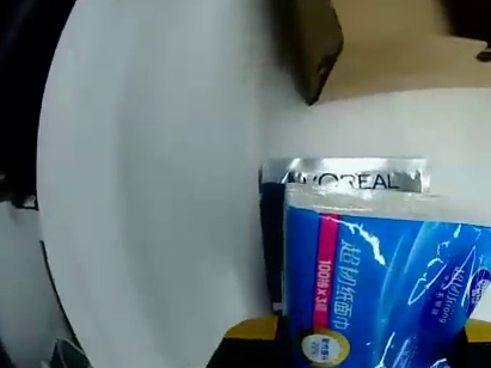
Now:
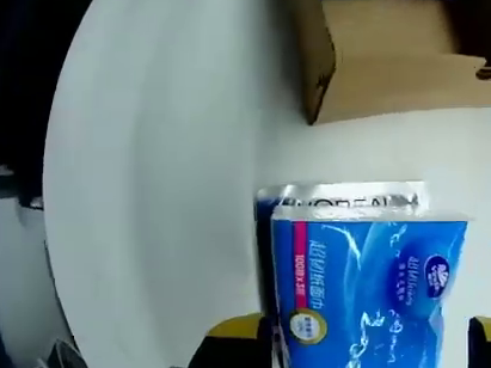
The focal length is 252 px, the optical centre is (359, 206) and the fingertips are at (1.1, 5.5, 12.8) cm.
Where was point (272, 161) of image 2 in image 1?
[273, 138]
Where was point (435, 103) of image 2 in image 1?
[436, 83]
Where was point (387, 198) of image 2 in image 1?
[391, 175]
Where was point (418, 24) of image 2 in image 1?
[415, 5]
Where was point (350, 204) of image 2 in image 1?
[355, 179]
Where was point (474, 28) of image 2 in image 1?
[470, 10]
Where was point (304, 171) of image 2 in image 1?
[305, 147]
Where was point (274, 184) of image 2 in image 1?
[276, 157]
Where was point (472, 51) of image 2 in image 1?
[471, 34]
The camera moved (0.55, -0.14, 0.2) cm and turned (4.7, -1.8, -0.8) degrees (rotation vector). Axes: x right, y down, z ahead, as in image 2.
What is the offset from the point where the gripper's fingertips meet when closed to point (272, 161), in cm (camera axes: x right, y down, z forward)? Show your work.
Match in image 1: (273, 138)
Lens distortion: too large to triangulate
Estimated depth ≈ 15.0 cm
Right of the camera ≈ -5.5 cm
Down from the camera ≈ -2.8 cm
From the fingertips = (right, down, depth) - fingertips = (-5.5, -2.8, 15.0) - (1.1, 5.5, 12.8) = (-6.6, -8.3, 2.2) cm
Between the fingers? no
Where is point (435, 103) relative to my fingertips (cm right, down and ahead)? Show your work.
Match in image 1: (436, 83)
Lens distortion: too large to triangulate
Estimated depth ≈ 14.8 cm
Right of the camera ≈ 4.9 cm
Down from the camera ≈ -6.7 cm
From the fingertips = (right, down, depth) - fingertips = (4.9, -6.7, 14.8) - (1.1, 5.5, 12.8) = (3.8, -12.2, 2.0) cm
Between the fingers? no
